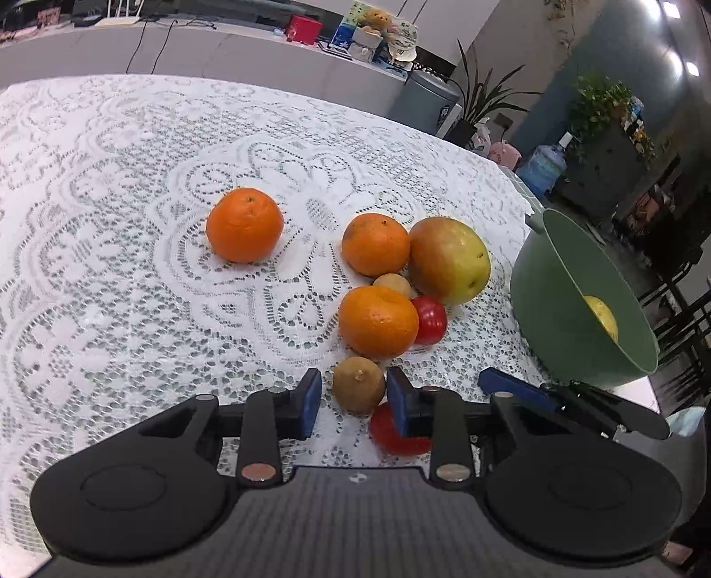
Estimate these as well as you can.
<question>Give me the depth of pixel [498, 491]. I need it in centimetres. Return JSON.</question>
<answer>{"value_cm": 5.1}</answer>
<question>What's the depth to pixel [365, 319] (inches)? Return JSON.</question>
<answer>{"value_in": 6.7}</answer>
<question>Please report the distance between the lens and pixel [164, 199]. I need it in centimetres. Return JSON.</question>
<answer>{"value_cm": 20.0}</answer>
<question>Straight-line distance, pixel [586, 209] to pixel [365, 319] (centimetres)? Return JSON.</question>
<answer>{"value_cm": 341.1}</answer>
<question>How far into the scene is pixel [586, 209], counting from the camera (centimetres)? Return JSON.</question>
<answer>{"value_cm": 259.6}</answer>
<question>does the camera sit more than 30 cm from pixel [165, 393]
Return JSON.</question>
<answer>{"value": false}</answer>
